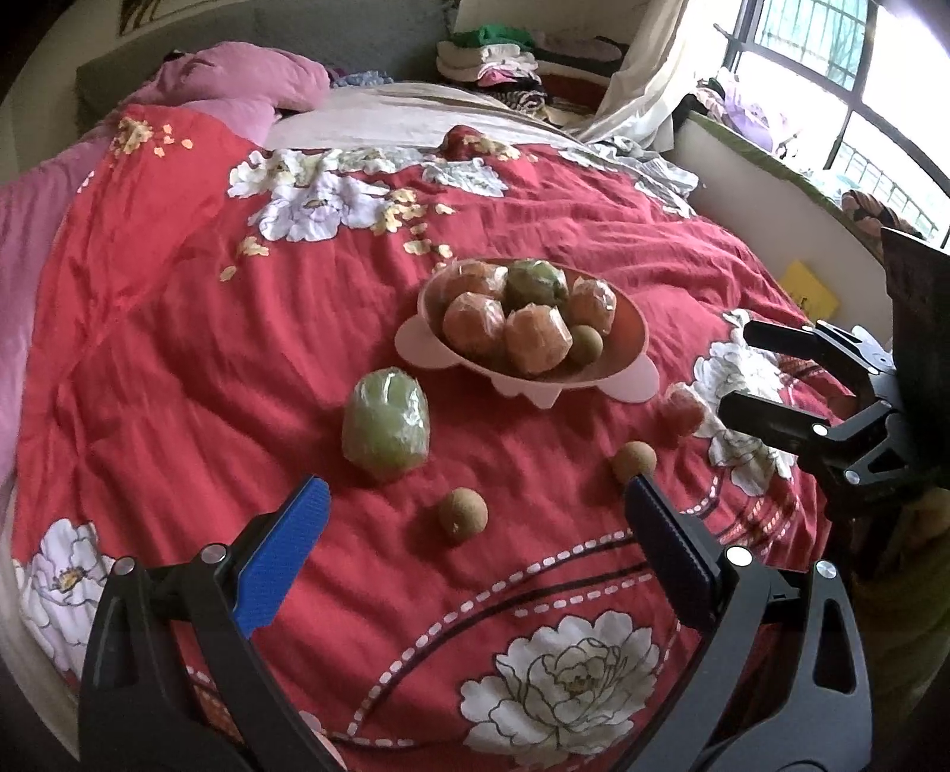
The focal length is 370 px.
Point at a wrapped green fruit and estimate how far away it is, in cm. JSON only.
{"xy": [386, 425], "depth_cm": 15.9}
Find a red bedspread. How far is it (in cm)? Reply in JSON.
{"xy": [179, 333], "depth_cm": 19.1}
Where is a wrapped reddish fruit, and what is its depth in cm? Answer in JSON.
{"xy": [683, 408], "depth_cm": 20.2}
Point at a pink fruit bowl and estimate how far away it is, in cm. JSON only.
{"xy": [630, 333], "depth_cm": 23.5}
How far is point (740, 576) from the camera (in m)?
0.05
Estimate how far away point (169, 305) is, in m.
0.20
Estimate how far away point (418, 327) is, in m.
0.22
